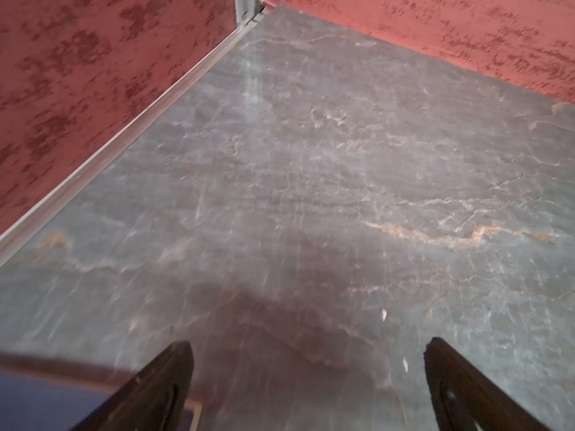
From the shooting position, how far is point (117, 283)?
0.524ft

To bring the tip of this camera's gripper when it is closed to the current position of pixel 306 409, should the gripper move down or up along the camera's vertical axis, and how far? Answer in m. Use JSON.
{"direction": "down", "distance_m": 0.049}

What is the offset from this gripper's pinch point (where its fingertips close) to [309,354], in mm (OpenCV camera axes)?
(6, 28, 50)

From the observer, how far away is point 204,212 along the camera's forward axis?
0.188 meters

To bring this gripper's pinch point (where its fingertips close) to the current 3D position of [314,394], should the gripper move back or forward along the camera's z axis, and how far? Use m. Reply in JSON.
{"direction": "forward", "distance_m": 0.041}

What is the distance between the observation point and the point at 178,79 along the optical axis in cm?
34.0

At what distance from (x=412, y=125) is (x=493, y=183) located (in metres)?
0.098

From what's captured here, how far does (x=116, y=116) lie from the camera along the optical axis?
0.272 metres

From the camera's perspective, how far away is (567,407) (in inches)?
5.39

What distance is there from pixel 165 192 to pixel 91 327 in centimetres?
9.1

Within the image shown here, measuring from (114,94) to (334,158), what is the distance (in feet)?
0.761

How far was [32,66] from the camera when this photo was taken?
196 millimetres

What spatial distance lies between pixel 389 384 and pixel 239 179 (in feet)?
0.560

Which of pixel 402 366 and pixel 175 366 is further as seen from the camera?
pixel 402 366

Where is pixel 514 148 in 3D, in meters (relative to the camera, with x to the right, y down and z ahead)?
(0.256, -0.070, 0.252)

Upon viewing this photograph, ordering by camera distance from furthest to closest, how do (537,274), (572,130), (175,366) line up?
(572,130)
(537,274)
(175,366)

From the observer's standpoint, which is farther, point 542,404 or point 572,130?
point 572,130

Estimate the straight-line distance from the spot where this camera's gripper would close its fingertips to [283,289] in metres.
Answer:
0.069

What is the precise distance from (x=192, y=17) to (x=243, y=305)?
353 millimetres

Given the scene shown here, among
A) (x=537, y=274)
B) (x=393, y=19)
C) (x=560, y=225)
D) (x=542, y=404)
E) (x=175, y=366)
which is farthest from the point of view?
(x=393, y=19)

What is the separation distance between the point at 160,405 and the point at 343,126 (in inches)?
9.50

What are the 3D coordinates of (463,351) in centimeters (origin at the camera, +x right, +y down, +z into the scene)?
(11.5, 8.3, 14.9)

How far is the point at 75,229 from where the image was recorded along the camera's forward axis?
176mm

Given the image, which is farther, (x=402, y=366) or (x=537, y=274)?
(x=537, y=274)

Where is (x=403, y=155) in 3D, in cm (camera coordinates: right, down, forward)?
(11.7, -5.7, 23.4)

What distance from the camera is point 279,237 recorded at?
182 millimetres

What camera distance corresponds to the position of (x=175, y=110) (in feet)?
0.789
